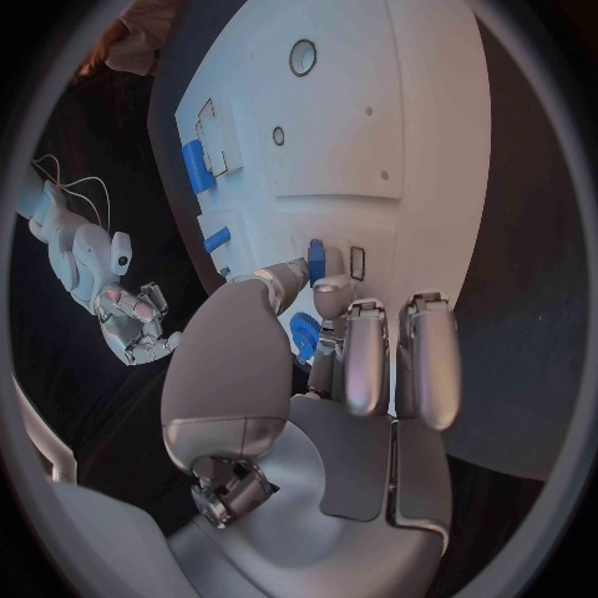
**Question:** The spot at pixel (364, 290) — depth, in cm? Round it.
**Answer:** 13 cm

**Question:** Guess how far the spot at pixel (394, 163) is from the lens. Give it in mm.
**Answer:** 76 mm

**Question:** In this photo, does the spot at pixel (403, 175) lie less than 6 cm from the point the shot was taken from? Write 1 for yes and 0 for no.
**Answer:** 0

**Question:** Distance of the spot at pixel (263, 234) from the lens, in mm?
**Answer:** 184 mm

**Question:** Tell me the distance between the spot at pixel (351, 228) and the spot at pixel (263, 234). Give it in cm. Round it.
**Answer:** 11 cm

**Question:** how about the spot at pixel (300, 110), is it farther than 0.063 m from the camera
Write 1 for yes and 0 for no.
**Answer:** 1

